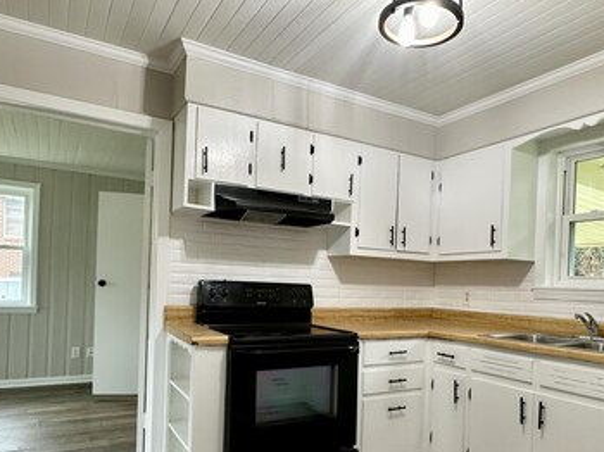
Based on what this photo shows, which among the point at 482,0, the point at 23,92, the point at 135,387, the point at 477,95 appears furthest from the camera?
the point at 135,387

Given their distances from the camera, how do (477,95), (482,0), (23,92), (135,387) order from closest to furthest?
(482,0) → (23,92) → (477,95) → (135,387)

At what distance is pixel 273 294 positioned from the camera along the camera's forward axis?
3017mm

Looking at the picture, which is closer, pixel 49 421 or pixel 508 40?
pixel 508 40

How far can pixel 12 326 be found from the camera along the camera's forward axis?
4.93 meters

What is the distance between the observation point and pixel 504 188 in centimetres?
304

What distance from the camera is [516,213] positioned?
3020mm

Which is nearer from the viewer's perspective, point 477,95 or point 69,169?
point 477,95

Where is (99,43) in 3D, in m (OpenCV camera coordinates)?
(-1.09, -0.96, 2.82)

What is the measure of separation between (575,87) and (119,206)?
3930mm

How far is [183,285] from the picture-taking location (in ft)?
9.48

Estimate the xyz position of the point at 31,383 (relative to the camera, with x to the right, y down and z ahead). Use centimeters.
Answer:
(-274, 164, 488)

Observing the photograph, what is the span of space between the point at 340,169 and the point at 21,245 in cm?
374

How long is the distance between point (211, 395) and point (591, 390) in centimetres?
172

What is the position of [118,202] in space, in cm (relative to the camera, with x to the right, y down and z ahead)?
(-175, -19, 478)

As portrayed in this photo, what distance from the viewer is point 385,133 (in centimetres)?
340

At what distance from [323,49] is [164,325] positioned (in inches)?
70.8

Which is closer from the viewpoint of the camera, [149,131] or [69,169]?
[149,131]

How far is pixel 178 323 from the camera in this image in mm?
2773

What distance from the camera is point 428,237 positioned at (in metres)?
3.47

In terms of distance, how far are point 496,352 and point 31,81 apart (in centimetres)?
281

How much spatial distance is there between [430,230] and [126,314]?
9.80 feet

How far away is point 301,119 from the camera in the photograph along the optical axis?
10.0 ft
